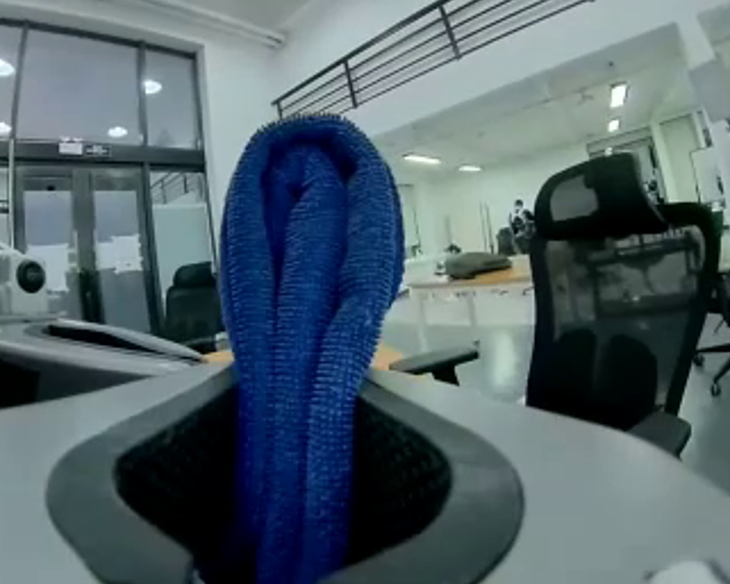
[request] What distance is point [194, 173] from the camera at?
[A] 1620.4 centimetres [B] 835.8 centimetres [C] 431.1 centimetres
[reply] C
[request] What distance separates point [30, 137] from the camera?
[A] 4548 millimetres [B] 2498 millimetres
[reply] B
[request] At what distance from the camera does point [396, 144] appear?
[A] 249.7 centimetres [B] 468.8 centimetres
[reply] B
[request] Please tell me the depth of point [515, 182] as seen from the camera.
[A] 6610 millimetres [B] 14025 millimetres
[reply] A
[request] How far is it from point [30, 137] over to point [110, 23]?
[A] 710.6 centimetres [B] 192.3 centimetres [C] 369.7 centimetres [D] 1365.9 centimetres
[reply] B
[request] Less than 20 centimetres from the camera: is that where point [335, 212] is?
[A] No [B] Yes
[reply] B
